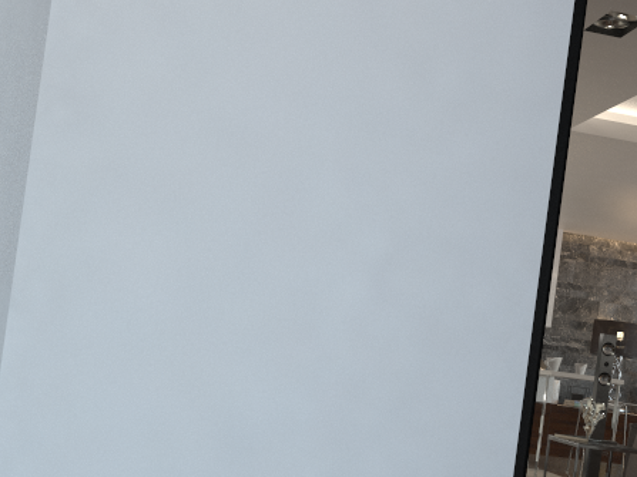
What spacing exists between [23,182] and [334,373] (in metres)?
0.51

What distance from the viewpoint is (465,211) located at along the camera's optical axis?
192 cm

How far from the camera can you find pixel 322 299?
1.89 m

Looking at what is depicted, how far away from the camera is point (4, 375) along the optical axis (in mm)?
1830

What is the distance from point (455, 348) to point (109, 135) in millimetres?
594

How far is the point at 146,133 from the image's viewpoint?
1.88 m

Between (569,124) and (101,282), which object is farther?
(569,124)

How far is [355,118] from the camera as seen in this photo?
192 cm

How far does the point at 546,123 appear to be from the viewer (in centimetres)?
195

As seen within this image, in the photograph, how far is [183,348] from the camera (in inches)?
73.3

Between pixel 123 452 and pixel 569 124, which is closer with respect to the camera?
pixel 123 452

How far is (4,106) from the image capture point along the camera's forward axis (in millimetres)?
1555

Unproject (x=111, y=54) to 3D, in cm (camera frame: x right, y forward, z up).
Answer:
(-29, 188, 26)

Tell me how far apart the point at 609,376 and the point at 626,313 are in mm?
5350

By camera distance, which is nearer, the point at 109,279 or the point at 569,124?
the point at 109,279

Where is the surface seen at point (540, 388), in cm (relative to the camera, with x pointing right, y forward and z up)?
(223, 1244, -150)

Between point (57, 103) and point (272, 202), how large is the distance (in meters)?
0.33

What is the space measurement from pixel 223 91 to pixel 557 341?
11.7 metres

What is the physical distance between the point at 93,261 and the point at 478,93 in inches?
24.7

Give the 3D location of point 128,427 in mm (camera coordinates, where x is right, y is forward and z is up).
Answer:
(-271, 1843, -275)

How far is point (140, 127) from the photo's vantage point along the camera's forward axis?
6.16ft
